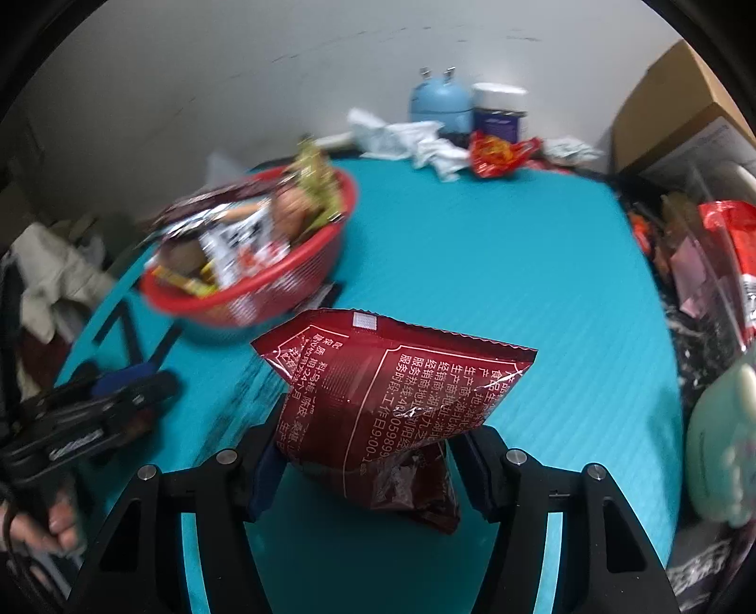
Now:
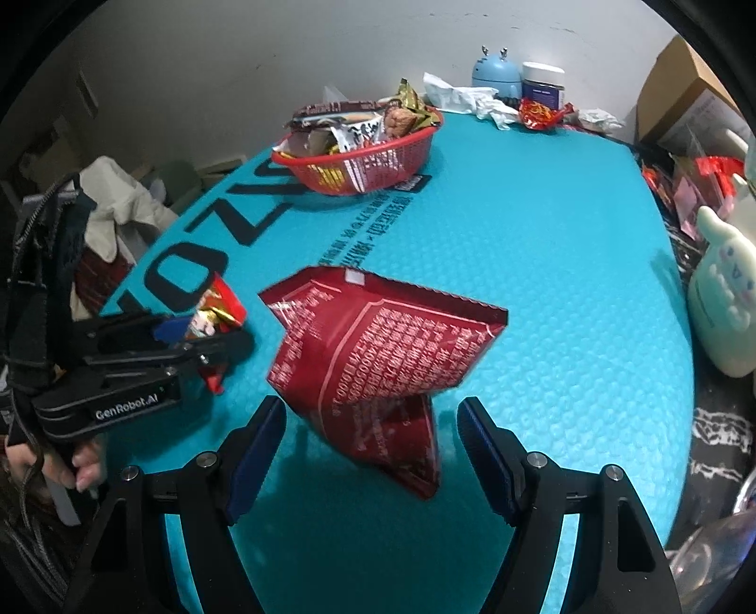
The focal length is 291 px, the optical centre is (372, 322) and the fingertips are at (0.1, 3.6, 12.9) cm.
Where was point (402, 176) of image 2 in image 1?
[304, 292]
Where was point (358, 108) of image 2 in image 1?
[235, 198]
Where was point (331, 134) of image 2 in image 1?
[201, 246]
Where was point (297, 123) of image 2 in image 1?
[158, 235]
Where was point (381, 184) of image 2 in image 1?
[276, 310]
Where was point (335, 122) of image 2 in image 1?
[204, 226]
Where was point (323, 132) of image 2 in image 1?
[191, 245]
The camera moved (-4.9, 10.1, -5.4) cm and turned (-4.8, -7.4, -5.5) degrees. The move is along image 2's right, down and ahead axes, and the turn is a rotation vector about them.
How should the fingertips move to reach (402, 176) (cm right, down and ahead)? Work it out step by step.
Same point in image 1: (304, 292)
Lens distortion: too large to triangulate
Estimated depth ≈ 24.7 cm
Right of the camera ≈ 2.8 cm
Down from the camera ≈ -13.6 cm
From the fingertips = (right, down, depth) - fingertips = (2.8, -13.6, 24.7) - (0.1, 3.6, 12.9) = (2.7, -17.2, 11.8) cm
Would the fingertips close on that exact spot? no
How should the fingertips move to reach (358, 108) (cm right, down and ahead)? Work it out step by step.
Same point in image 1: (235, 198)
Lens distortion: too large to triangulate
Estimated depth ≈ 22.9 cm
Right of the camera ≈ -1.4 cm
Down from the camera ≈ -20.9 cm
From the fingertips = (right, down, depth) - fingertips = (-1.4, -20.9, 22.9) - (0.1, 3.6, 12.9) = (-1.5, -24.5, 10.0) cm
Would the fingertips close on that exact spot? no
